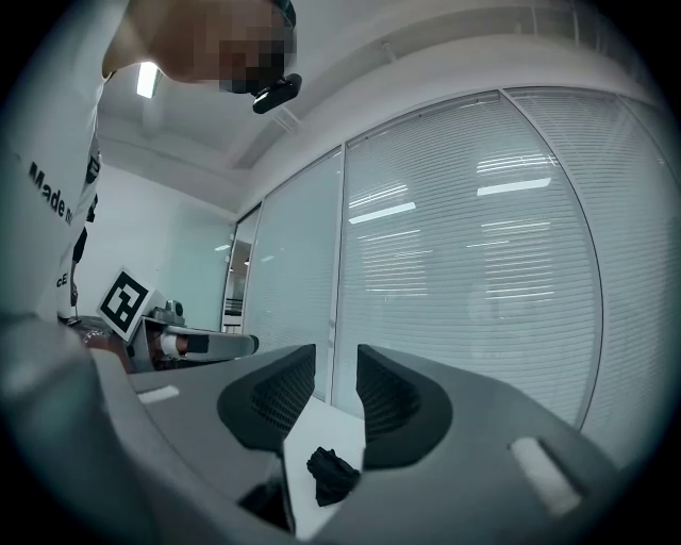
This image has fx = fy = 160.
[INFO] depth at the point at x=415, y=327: 23.2 in
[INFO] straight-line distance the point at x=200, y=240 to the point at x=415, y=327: 114.2 in
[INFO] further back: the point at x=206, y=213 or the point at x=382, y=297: the point at x=206, y=213
